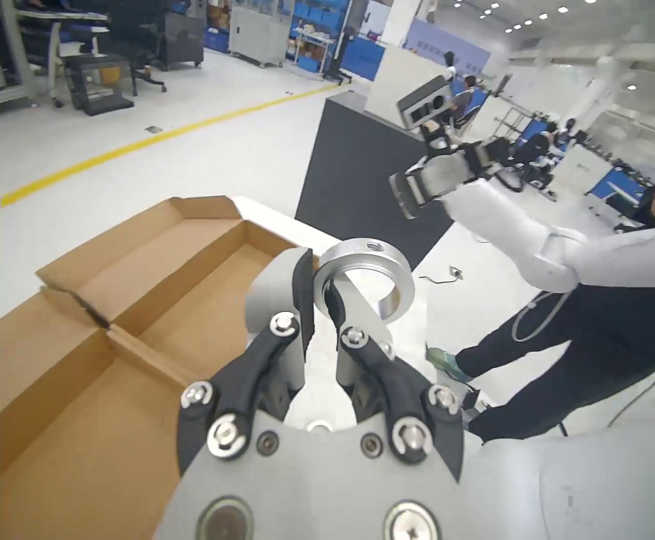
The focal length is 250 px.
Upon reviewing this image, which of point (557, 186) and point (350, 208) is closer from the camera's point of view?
point (350, 208)

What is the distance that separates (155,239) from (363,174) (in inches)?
33.83

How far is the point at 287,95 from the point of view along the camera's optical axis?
3.880 meters

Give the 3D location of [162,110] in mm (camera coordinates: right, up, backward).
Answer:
(-1598, 1665, -2385)

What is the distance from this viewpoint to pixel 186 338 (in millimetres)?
402

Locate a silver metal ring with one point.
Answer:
(365, 275)

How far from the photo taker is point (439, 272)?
1.984 metres

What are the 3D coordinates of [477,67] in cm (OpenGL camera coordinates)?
(355.8, 463.8, -512.5)

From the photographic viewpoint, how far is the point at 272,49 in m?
4.607

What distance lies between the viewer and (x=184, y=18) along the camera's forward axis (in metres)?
2.867

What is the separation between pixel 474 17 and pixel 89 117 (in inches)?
291.56

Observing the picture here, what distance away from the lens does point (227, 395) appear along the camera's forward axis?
0.068m

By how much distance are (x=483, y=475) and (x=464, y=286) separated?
186.3 centimetres

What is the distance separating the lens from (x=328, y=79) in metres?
5.474

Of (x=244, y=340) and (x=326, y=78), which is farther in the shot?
(x=326, y=78)

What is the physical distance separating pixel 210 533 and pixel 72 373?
0.398 metres

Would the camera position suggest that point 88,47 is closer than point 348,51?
Yes

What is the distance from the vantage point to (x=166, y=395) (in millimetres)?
340
